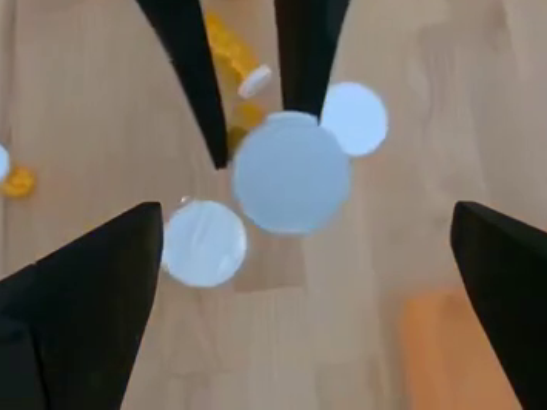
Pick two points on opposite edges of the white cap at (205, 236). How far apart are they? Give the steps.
Actual span ≈ 4.4 cm
Endpoints: (200, 287), (210, 203)
Apparent span = √((210 - 200)² + (287 - 203)²) = 85 px
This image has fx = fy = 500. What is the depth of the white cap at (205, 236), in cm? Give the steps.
Depth = focal length × actual span / apparent span = 500 × 4.4 / 85 = 25.9 cm
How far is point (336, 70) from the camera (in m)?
0.37
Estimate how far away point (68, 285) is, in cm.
6.8
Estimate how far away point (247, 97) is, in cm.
35.1
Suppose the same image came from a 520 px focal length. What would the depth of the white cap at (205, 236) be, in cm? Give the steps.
Depth = focal length × actual span / apparent span = 520 × 4.4 / 85 = 26.9 cm
